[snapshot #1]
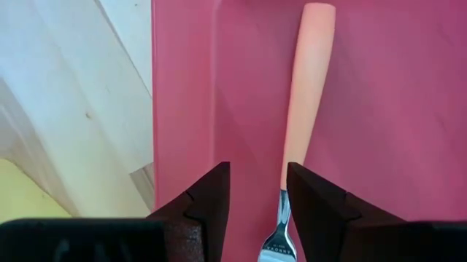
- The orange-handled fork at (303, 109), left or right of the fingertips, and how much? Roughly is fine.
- 3 cm right
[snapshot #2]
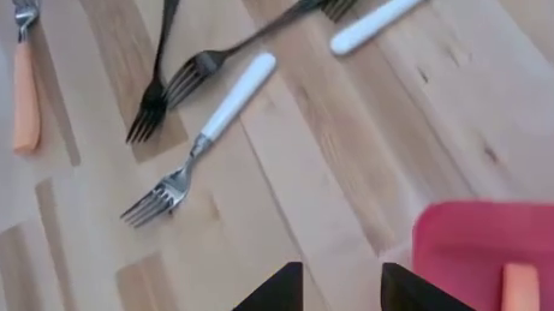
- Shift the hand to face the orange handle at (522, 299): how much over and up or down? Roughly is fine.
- 11 cm right, 7 cm down
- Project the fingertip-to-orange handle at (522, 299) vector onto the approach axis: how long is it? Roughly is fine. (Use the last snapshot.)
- roughly 10 cm
